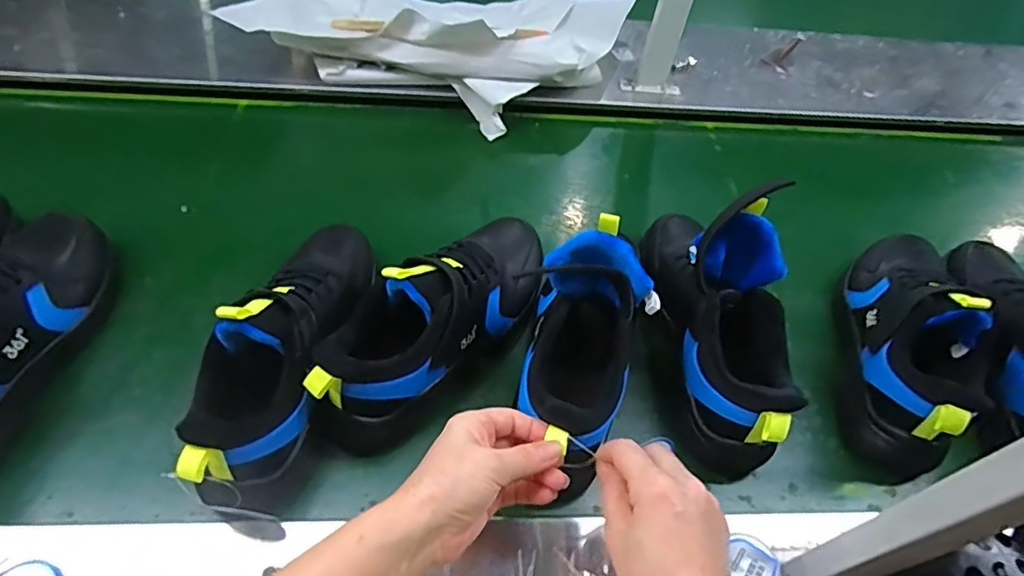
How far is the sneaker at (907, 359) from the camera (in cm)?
56.0
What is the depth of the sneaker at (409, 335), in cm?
50.9
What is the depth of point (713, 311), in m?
0.484
